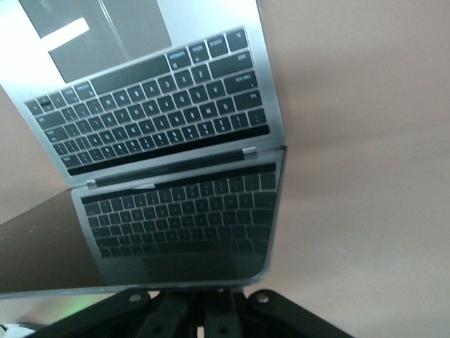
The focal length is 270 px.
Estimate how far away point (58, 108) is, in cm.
31.3
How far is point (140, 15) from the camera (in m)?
0.247
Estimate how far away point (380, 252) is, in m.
0.339
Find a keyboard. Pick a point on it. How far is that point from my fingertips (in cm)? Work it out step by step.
Where the fingertips would meet: pixel (208, 269), depth: about 16.4 cm
Keyboard: pixel (193, 96), depth: about 27.7 cm
Forward = object depth - fingertip depth = 27.7 - 16.4 = 11.3 cm
Right of the fingertips: about -2.4 cm
Down from the fingertips: about -13.4 cm
Straight-line distance = sqrt(forward^2 + right^2 + down^2) = sqrt(11.3^2 + (-2.4)^2 + (-13.4)^2) = 17.7 cm
